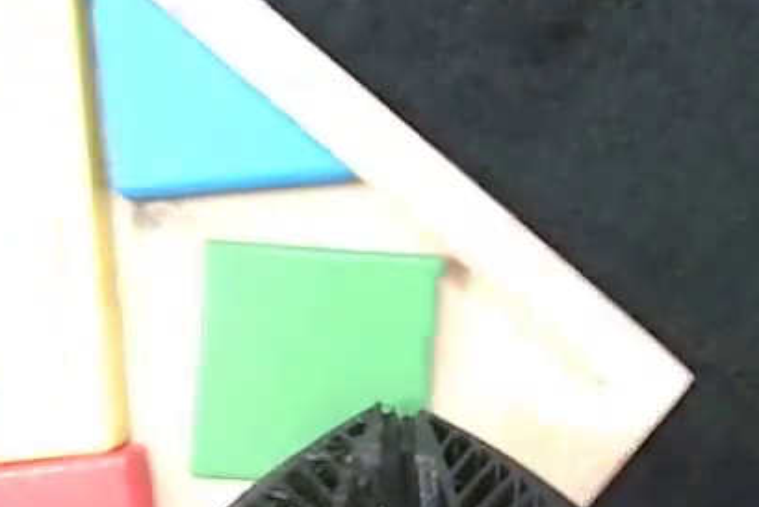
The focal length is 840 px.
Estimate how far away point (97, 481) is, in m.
0.126
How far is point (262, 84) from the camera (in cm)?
12.5
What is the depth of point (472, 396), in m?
0.133
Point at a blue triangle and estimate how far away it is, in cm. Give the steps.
Pixel: (188, 130)
Opposite edges: (115, 188), (222, 62)
Span in pixels = sqrt((222 - 115)^2 + (188 - 62)^2) = 165 px
True span: about 2.4 cm
Depth = focal length * true span / span in pixels = 840 * 2.4 / 165 = 12.2 cm
